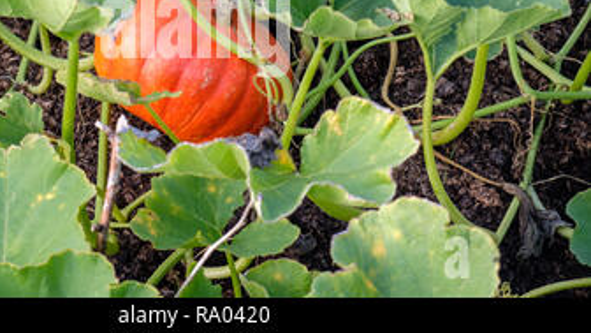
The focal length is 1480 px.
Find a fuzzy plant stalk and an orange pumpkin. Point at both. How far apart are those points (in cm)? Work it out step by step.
Fuzzy plant stalk: pixel (431, 145), depth: about 170.1 cm
Orange pumpkin: pixel (189, 64), depth: about 185.0 cm
Gap in the image plane: about 29.4 cm
Depth gap = 185.0 - 170.1 = 14.9 cm
Straight-line distance = sqrt(gap in the image plane^2 + depth gap^2) = sqrt(29.4^2 + 14.9^2) = 33.0 cm
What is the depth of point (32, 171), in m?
1.538
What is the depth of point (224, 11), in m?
1.835
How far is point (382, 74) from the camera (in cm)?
197.5
